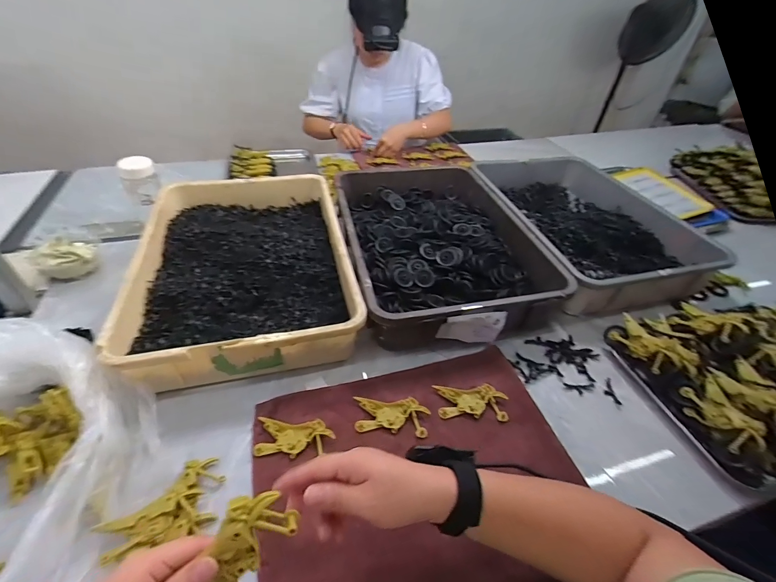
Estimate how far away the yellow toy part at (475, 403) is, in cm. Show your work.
Opposite edges: (437, 393), (507, 396)
True span: about 10.5 cm
Apparent span = sqrt((507 - 437)^2 + (396 - 393)^2) = 70 px
Focal length: about 360 px
Depth = focal length * true span / apparent span = 360 * 10.5 / 70 = 54.0 cm
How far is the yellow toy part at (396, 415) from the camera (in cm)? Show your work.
Opposite edges: (358, 404), (430, 411)
True span: about 10.3 cm
Apparent span = sqrt((430 - 358)^2 + (411 - 404)^2) = 72 px
Depth = focal length * true span / apparent span = 360 * 10.3 / 72 = 51.5 cm
